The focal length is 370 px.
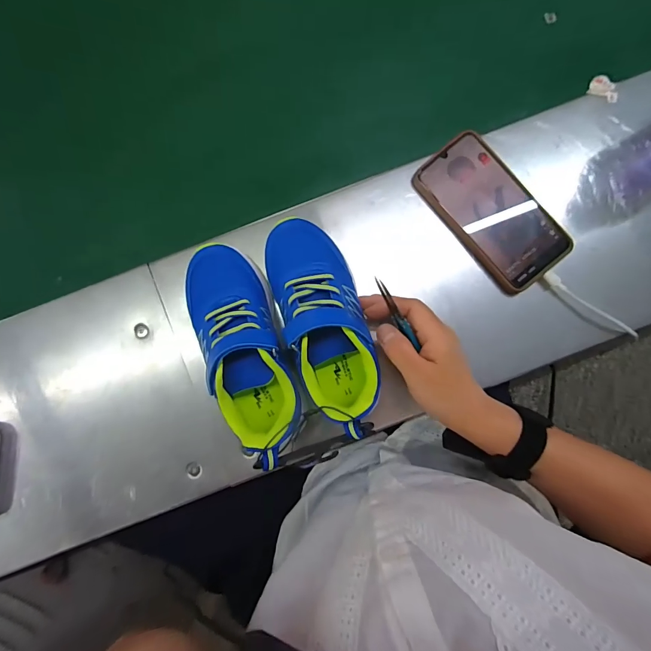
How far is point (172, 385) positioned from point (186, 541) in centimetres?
23.4

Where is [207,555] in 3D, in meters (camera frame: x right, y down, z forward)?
(-0.146, 0.286, 0.462)

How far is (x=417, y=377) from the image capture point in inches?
11.92

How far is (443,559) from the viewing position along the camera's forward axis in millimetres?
214

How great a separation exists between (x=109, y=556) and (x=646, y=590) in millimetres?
787

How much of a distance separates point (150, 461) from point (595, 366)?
3.731ft

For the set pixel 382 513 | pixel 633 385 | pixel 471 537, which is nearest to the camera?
pixel 471 537

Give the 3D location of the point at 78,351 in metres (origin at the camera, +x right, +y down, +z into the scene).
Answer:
(-0.249, 0.026, 0.375)

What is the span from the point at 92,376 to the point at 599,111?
585 mm

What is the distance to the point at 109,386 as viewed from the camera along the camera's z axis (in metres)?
0.379

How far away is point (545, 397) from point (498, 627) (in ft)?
3.237

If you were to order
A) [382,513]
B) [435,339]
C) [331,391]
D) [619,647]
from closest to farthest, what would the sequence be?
1. [619,647]
2. [382,513]
3. [435,339]
4. [331,391]

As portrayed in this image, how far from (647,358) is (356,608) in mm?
1186

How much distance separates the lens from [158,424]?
14.96 inches

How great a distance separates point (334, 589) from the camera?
0.791 feet

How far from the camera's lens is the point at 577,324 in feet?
1.210

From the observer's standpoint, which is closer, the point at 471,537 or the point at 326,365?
the point at 471,537

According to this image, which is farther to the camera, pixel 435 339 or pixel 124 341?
pixel 124 341

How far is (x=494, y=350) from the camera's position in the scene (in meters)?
0.381

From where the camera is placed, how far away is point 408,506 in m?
0.263

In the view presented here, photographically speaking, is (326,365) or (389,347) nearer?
(389,347)

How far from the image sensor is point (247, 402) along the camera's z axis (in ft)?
1.156

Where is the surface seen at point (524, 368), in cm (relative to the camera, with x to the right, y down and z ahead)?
(20.2, 4.3, 37.7)
